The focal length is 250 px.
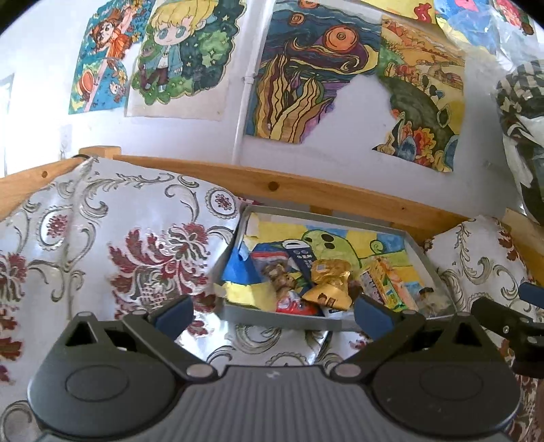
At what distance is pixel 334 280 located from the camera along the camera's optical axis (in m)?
0.336

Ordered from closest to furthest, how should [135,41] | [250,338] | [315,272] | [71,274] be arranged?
[71,274]
[250,338]
[315,272]
[135,41]

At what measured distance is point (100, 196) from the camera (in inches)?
11.78

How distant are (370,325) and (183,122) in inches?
22.02

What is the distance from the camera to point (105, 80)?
0.459m

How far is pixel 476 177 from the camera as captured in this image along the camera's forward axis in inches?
20.38

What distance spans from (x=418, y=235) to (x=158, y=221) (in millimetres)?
526

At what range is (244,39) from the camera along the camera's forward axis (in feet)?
1.417

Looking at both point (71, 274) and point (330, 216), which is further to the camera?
point (330, 216)

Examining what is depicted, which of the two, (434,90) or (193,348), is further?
(434,90)

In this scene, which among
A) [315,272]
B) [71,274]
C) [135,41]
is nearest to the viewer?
[71,274]

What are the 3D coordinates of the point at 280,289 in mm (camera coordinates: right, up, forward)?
(8, -72, 332)

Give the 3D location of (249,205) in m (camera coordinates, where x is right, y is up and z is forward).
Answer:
(-0.047, 0.058, 0.474)

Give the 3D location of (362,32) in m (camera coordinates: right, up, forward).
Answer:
(0.204, 0.467, 0.412)

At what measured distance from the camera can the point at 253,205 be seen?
479 mm

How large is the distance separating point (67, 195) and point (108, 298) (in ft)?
0.650

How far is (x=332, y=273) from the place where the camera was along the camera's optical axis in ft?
1.156

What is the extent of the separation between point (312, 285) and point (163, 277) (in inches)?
8.16

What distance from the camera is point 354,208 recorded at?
0.501 metres

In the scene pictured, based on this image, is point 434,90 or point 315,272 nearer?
point 315,272

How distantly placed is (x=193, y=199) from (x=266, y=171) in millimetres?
170

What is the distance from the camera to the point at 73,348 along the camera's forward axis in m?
0.055

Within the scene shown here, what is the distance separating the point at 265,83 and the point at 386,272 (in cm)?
44.5
